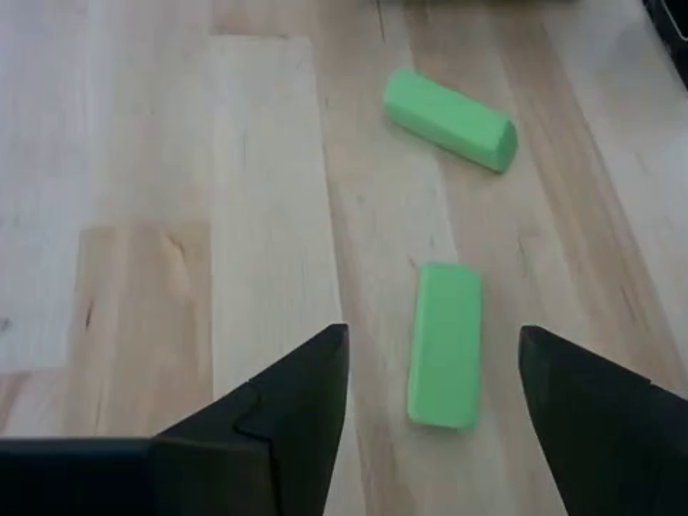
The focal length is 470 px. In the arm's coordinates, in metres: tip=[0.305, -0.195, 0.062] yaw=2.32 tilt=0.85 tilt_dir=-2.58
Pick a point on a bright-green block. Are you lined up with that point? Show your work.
Bright-green block: pixel (443, 380)
Where the gripper would land if lowered vertically: (390, 392)
Error right in the image ≈ 0.017 m
Error up in the image ≈ 0.003 m
Image right, in the arm's axes = (cos(yaw), sin(yaw)) = (cos(2.32), sin(2.32)) = (-0.681, 0.732)
Image up, in the arm's axes = (-sin(yaw), cos(yaw)) = (-0.732, -0.681)
Move = error right · image right + error up · image up = 0.017 · (-0.681, 0.732) + 0.003 · (-0.732, -0.681) = (-0.014, 0.010) m
Target = tip + move = (0.305, -0.195) + (-0.014, 0.010) = (0.291, -0.185) m
Distance to move = √((-0.014)² + 0.010²) = 0.017 m
Lined up (within 0.02 m)? 0.017 < 0.02, so yes
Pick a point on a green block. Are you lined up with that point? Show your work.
Green block: pixel (432, 109)
Where the gripper would land if lowered vertically: (390, 392)
Error right in the image ≈ 0.014 m
Error up in the image ≈ 0.112 m
Image right, in the arm's axes = (cos(yaw), sin(yaw)) = (cos(2.32), sin(2.32)) = (-0.681, 0.732)
Image up, in the arm's axes = (-sin(yaw), cos(yaw)) = (-0.732, -0.681)
Move = error right · image right + error up · image up = 0.014 · (-0.681, 0.732) + 0.112 · (-0.732, -0.681) = (-0.092, -0.066) m
Target = tip + move = (0.305, -0.195) + (-0.092, -0.066) = (0.213, -0.261) m
Distance to move = √((-0.092)² + (-0.066)²) = 0.113 m
Lined up (within 0.02 m)? 0.113 ≥ 0.02, so no
